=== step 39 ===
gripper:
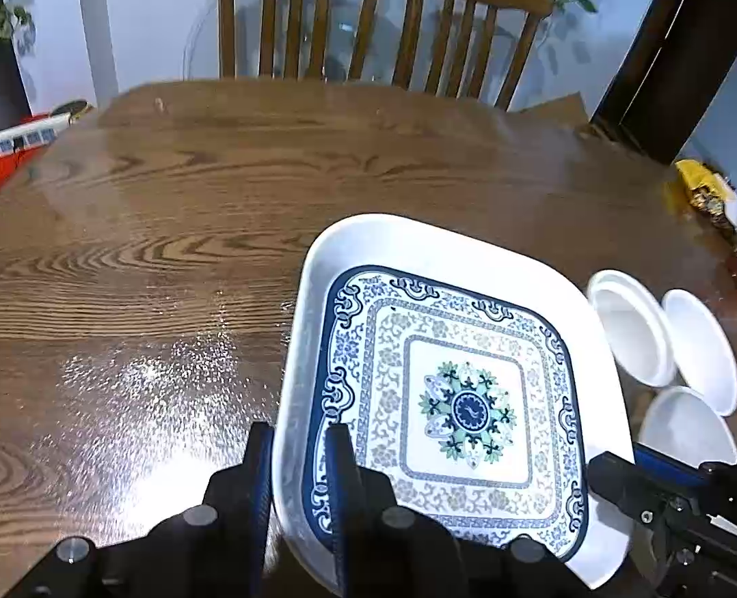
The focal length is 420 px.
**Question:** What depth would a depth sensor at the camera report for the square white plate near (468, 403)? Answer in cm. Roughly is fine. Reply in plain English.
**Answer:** The photo places the square white plate near (468, 403) at a depth of 15 cm.

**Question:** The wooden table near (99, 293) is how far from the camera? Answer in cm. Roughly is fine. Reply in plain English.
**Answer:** The camera's distance to the wooden table near (99, 293) comes out to 23 cm.

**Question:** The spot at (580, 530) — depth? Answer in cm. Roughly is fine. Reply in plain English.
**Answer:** The spot at (580, 530) appears at a camera distance of 13 cm.

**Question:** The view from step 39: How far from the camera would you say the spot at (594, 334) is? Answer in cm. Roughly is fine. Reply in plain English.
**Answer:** The spot at (594, 334) lies at roughly 18 cm from the camera.

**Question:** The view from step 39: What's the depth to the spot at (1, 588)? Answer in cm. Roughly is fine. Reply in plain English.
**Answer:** In camera coordinates, the spot at (1, 588) has a depth of 11 cm.

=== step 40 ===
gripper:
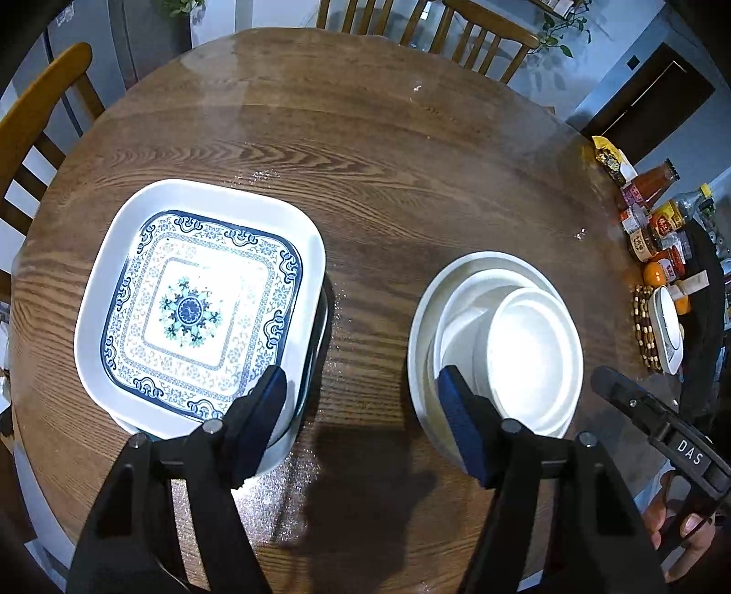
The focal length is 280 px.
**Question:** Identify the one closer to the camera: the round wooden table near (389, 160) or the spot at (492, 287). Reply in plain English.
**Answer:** Comparing the round wooden table near (389, 160) with the spot at (492, 287), the nearer to the camera is the spot at (492, 287).

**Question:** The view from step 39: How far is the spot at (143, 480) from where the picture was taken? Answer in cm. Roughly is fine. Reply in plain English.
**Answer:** Measured from the camera, the spot at (143, 480) is 18 cm away.

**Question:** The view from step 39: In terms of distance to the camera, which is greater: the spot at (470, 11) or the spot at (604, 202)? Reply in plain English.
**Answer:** Looking at the spot at (470, 11) and the spot at (604, 202), the one further back is the spot at (470, 11).

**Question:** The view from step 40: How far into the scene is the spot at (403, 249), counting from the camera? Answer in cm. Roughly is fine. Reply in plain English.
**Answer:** The estimated depth of the spot at (403, 249) from the camera is 22 cm.

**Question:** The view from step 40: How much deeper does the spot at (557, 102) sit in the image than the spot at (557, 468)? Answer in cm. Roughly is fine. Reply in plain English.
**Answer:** Seen from the camera, the spot at (557, 102) lies further off than the spot at (557, 468) by about 92 cm.

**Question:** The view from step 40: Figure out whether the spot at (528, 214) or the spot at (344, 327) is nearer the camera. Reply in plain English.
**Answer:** From the camera's viewpoint, the closer of the spot at (344, 327) and the spot at (528, 214) is the spot at (344, 327).

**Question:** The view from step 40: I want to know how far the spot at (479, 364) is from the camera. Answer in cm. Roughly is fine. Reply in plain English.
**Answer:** Looking through the camera, the spot at (479, 364) is about 13 cm away.

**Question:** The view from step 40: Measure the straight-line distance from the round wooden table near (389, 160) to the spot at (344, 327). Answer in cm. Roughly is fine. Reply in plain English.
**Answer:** The 3D distance between the round wooden table near (389, 160) and the spot at (344, 327) comes to 17 cm.

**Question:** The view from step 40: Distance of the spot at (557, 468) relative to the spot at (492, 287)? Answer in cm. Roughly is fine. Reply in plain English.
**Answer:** The 3D distance between the spot at (492, 287) and the spot at (557, 468) comes to 12 cm.

